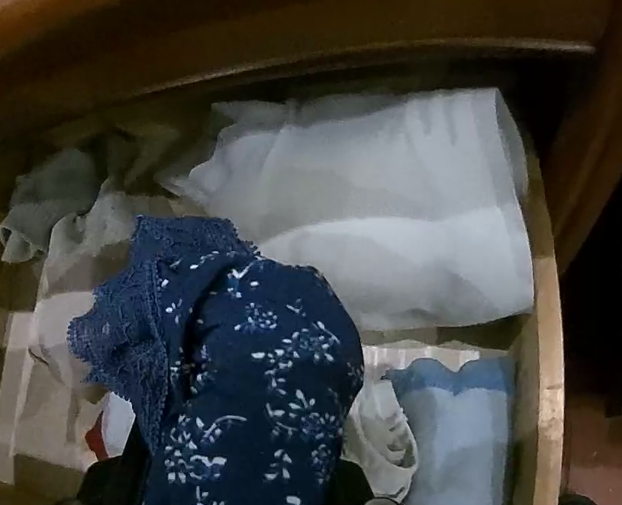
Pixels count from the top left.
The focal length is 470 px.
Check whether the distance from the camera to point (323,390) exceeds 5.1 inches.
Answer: No.
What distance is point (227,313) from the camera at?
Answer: About 3.8 inches.
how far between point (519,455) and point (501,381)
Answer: About 1.3 inches.
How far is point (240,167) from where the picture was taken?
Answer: About 7.6 inches.
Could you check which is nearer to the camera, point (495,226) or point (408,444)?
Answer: Point (495,226).
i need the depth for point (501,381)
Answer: About 7.3 inches.
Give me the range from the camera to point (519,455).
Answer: About 6.3 inches.
